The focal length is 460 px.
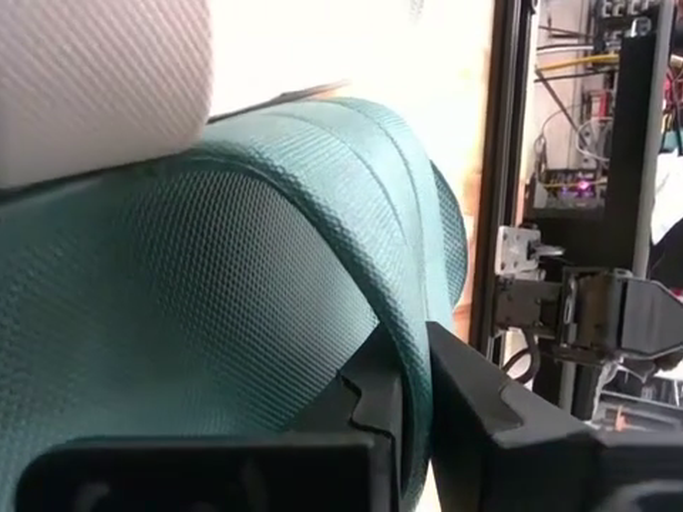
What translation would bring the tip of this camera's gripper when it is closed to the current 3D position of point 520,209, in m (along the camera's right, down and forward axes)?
(0.202, -0.077, 0.443)

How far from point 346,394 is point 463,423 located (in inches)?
0.69

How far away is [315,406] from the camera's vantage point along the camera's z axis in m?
0.066

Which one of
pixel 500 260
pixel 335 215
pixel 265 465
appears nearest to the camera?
pixel 265 465

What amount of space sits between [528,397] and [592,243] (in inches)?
29.61

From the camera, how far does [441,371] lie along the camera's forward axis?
77 millimetres

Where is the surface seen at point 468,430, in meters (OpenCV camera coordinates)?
(0.018, 0.024, 0.063)

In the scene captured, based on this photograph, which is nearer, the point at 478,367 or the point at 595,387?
the point at 478,367

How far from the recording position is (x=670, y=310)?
1.269 ft

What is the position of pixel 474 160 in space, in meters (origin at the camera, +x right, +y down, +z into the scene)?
(0.129, -0.093, 0.441)

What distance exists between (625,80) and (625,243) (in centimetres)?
26.5

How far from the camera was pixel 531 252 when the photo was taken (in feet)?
1.787

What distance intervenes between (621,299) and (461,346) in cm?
37.5

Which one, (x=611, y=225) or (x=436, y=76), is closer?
(x=436, y=76)

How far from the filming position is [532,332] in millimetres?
445

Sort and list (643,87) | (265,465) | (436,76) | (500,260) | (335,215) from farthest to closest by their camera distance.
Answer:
(643,87) → (500,260) → (436,76) → (335,215) → (265,465)

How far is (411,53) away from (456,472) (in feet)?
1.006

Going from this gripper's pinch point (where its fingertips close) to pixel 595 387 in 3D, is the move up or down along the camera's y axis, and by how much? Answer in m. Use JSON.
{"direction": "down", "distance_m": 0.187}

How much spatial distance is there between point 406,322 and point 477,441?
0.96 inches

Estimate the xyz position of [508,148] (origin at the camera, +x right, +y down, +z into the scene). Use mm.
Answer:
(177, -114, 479)

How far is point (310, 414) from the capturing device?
0.063 m

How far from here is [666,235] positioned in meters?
0.850

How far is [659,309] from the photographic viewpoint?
386mm

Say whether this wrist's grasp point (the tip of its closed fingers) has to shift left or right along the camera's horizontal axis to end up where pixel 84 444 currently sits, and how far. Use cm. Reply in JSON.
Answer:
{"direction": "left", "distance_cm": 3.6}

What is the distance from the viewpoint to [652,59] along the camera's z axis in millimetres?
687

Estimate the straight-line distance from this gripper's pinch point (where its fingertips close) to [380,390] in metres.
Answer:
0.040
